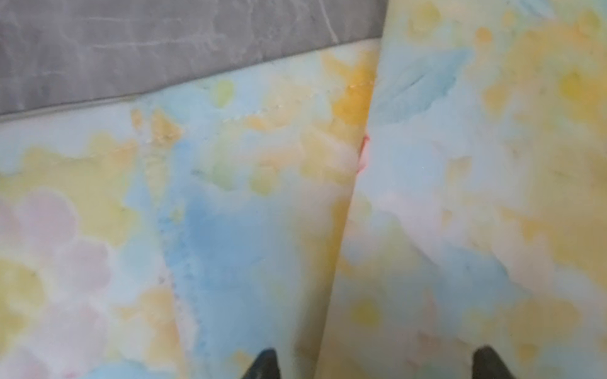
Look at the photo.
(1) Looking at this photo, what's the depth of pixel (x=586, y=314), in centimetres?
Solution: 9.7 cm.
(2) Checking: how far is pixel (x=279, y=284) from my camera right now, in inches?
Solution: 4.7 in.
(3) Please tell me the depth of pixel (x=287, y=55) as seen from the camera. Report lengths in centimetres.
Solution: 11.8 cm.
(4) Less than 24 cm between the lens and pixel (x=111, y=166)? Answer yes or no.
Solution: Yes.
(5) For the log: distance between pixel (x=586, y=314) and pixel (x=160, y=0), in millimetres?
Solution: 133 mm.
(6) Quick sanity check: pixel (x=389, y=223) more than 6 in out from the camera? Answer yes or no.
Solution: No.
